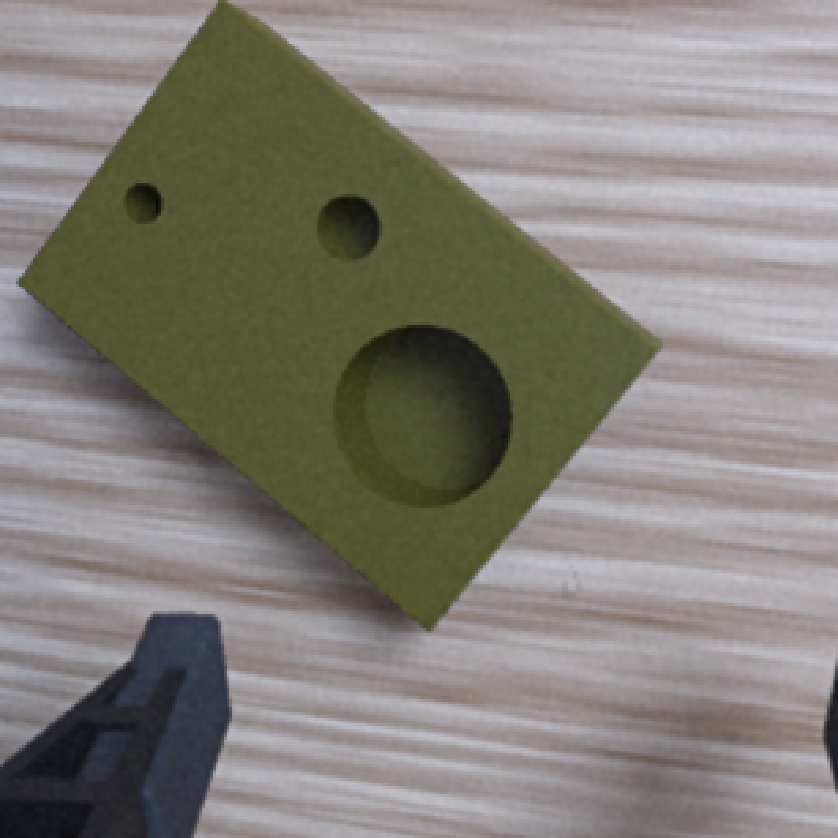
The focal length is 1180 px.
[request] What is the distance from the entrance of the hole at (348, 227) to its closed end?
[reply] 10 millimetres.
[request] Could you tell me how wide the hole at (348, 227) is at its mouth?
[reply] 10 millimetres.
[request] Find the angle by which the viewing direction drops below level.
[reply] 75 degrees.
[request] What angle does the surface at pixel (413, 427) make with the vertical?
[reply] 90 degrees.
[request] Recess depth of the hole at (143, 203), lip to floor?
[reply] 11 millimetres.
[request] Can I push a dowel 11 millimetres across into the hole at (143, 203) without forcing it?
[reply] No.
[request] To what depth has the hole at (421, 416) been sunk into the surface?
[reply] 17 millimetres.
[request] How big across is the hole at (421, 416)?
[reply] 28 millimetres.
